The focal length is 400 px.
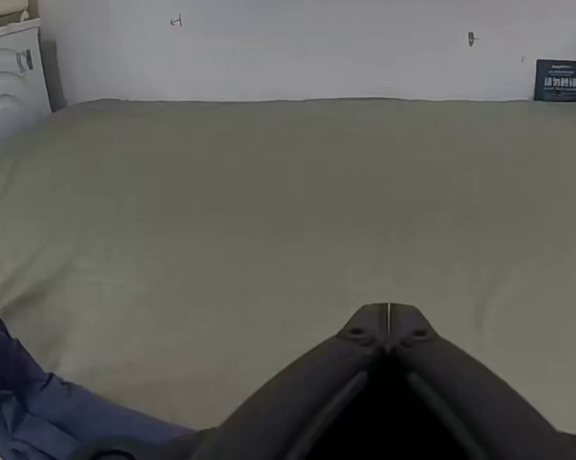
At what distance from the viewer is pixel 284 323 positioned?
430mm

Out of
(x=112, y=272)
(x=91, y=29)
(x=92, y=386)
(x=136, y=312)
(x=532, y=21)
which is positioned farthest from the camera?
(x=91, y=29)

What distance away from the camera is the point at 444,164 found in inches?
27.24

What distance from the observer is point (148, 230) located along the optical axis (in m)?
0.61

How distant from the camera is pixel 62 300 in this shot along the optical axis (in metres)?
0.49

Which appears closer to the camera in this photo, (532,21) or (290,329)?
(290,329)

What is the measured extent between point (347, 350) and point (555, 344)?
1.167ft

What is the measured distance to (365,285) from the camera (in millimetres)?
460

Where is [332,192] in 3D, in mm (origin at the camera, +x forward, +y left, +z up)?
(648, -72, 60)

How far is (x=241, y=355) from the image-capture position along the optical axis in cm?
40.2

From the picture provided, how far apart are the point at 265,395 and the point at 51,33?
6.051 feet

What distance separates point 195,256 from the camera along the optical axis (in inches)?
21.37

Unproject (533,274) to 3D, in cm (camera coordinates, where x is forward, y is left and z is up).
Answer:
(41.5, -28.5, -6.6)

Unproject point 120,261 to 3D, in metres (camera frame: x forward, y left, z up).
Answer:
(0.546, 0.236, -0.053)

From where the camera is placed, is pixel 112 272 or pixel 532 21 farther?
pixel 532 21

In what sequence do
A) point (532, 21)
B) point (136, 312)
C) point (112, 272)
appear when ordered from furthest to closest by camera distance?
point (532, 21) → point (112, 272) → point (136, 312)

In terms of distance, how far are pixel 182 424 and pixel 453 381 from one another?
0.33 m

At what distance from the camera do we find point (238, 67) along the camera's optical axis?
4.126 feet

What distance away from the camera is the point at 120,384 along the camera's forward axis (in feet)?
1.25

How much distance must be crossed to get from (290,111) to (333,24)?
0.32 m

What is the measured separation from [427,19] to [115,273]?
1058 mm

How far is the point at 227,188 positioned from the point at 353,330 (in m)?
0.62

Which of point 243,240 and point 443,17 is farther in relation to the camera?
point 443,17
